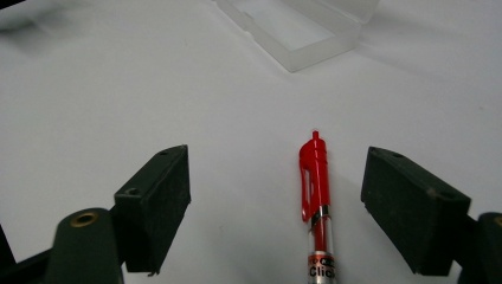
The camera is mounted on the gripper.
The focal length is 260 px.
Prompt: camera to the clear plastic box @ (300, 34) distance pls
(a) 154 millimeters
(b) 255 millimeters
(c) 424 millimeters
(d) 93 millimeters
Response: b

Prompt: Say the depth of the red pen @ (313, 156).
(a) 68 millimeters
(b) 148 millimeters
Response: b

